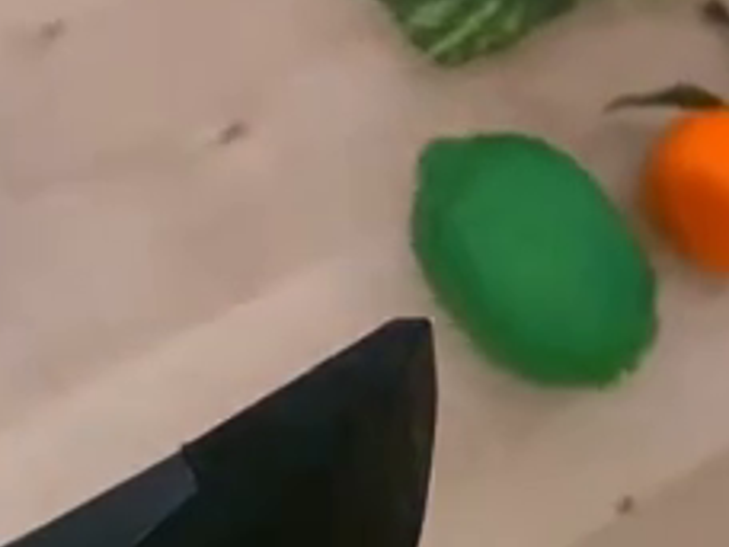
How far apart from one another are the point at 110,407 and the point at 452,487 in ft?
0.276

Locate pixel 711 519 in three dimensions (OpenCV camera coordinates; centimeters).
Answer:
(9.0, 6.4, 26.2)

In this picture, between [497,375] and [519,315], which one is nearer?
[519,315]

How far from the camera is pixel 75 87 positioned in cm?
27.6

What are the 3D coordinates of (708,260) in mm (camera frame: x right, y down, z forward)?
(85, -3, 249)

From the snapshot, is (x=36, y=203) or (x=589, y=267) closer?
(x=589, y=267)

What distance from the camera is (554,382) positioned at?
0.771ft

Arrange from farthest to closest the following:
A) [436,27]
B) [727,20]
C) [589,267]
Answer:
[727,20] > [436,27] > [589,267]

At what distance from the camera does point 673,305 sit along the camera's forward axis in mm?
267

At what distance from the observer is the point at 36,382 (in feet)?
0.886

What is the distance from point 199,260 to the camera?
0.891 feet

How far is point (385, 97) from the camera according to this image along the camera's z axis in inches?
10.76

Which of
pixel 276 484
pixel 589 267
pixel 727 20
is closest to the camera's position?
pixel 276 484

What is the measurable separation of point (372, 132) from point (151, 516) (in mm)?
209

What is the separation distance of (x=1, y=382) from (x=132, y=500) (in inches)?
8.22

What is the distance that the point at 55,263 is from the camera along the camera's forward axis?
0.272 m

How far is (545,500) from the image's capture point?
264mm

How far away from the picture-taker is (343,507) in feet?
0.271

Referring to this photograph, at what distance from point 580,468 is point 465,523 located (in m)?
0.032

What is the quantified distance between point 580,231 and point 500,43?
62 millimetres

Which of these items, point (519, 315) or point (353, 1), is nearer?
point (519, 315)

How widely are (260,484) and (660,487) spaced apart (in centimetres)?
21.1

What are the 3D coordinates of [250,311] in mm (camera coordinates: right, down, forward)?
(-26, 9, 270)
